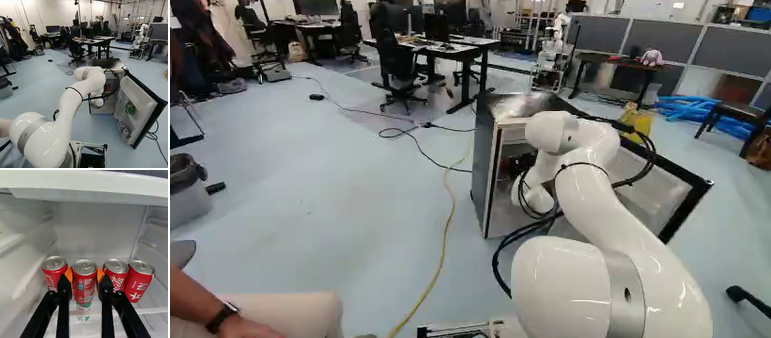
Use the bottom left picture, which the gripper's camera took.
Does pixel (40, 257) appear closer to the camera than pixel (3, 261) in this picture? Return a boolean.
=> False
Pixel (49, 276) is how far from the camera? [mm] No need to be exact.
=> 173 mm.
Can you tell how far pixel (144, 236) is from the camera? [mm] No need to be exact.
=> 358 mm.
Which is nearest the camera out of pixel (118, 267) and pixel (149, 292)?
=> Pixel (118, 267).
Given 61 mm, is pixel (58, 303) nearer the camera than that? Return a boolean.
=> False
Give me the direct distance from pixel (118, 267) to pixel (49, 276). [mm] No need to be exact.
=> 149 mm.
